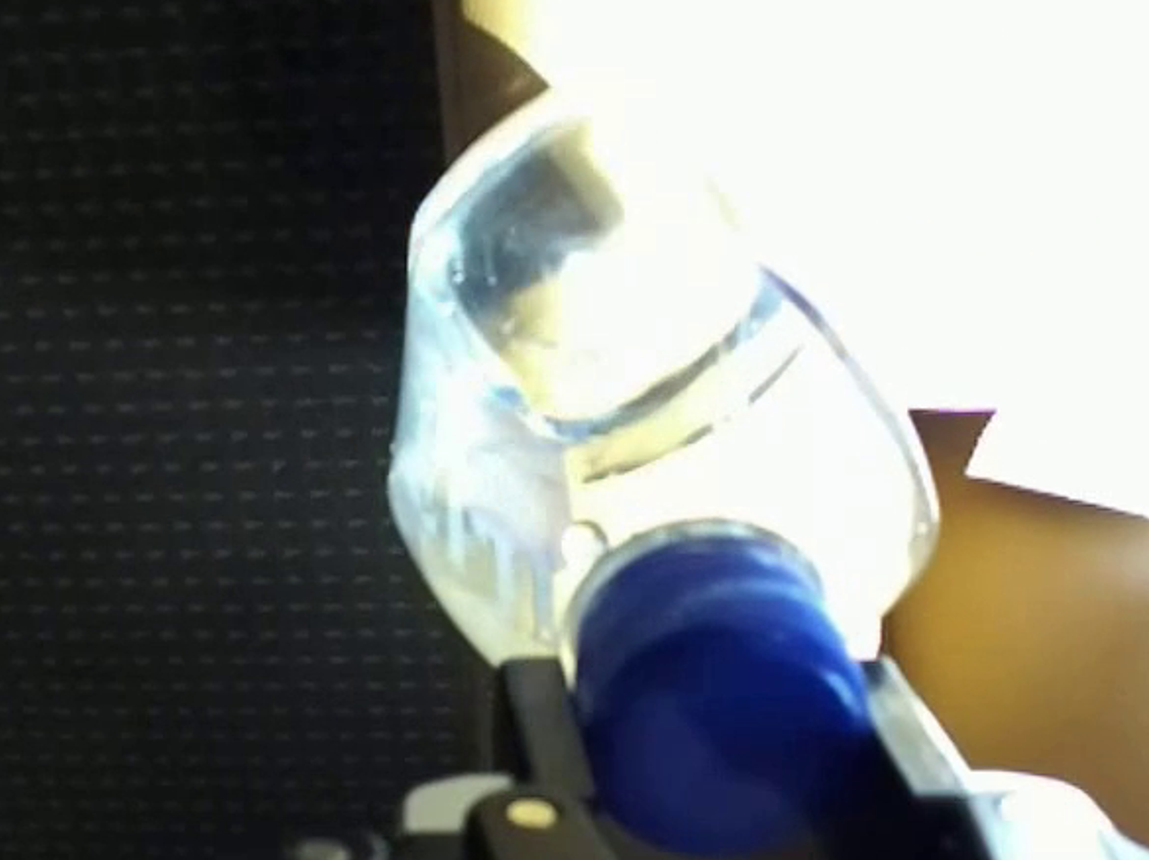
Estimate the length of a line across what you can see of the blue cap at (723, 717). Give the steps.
Actual size ≈ 3.7 cm
Opposite edges: (679, 539), (757, 851)
Size in the image = √((757 - 679)² + (851 - 539)²) = 322 px
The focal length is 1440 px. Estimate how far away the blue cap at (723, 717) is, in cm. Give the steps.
Distance from the camera = focal length · actual size / size in the image = 1440 · 3.7 / 322 = 16.5 cm
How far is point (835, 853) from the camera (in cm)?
16.6
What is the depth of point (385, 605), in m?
1.050
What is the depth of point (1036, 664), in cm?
37.3
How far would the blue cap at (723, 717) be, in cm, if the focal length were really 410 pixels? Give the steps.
Distance from the camera = focal length · actual size / size in the image = 410 · 3.7 / 322 = 4.7 cm
